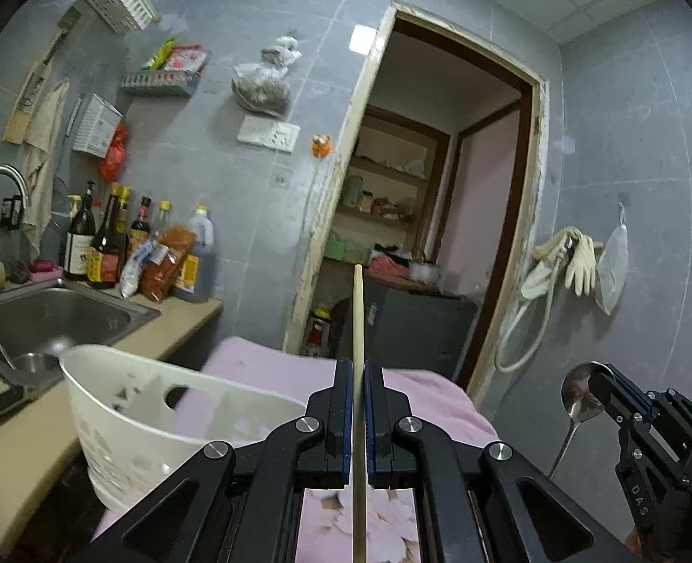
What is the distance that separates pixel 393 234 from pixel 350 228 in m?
0.34

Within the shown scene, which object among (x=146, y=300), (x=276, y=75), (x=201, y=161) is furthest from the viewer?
(x=201, y=161)

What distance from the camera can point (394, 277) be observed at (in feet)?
4.97

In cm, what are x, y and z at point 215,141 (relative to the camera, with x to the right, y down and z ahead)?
(-38.7, -41.7, 73.9)

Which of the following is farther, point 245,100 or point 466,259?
point 466,259

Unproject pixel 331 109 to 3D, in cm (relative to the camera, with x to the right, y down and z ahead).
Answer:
(-4.6, -51.8, 78.1)

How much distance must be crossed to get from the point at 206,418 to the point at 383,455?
1.048 ft

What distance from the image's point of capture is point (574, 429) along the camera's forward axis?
5.47 inches

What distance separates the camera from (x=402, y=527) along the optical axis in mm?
205

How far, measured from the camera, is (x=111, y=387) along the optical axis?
0.556 feet

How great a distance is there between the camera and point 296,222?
817mm

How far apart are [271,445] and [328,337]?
187.4 centimetres

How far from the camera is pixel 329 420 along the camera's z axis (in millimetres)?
79

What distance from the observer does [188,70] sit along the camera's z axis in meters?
0.60

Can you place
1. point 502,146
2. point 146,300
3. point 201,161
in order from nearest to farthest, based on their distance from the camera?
point 146,300
point 201,161
point 502,146

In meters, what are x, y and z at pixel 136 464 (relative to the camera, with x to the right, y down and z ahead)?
(-0.128, 0.108, 0.116)

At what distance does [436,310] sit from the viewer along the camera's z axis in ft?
4.31

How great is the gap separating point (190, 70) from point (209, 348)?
0.85 metres

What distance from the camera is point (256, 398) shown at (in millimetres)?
192

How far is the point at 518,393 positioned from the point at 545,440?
233 mm

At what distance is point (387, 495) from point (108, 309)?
66.0 cm

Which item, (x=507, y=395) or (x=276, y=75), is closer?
(x=276, y=75)

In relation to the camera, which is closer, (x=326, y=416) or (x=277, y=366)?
(x=326, y=416)
